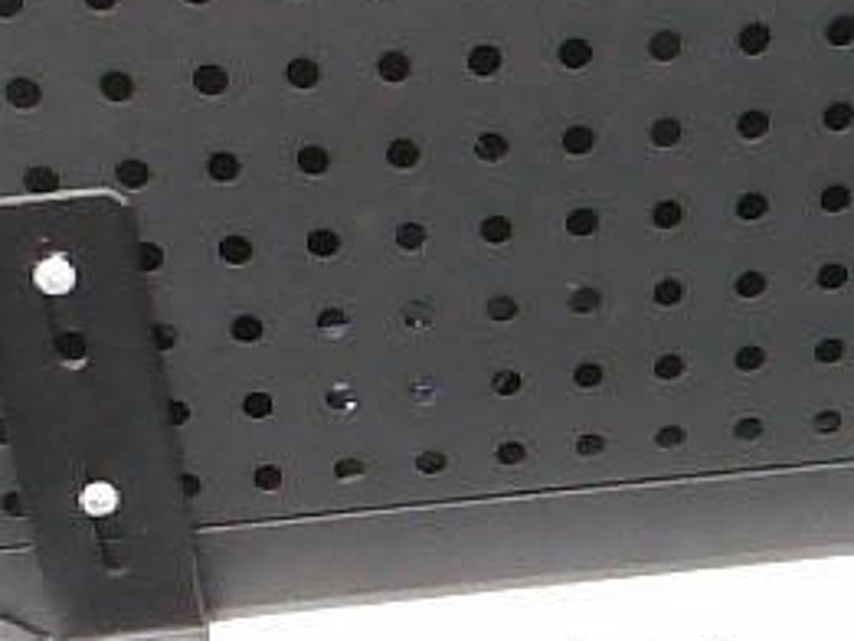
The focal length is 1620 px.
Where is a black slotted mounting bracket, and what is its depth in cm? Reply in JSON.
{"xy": [53, 276], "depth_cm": 29.1}
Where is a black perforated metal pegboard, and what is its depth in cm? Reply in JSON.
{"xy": [714, 63], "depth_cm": 28.9}
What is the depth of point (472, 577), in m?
0.332
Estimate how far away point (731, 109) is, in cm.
29.3
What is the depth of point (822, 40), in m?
0.288
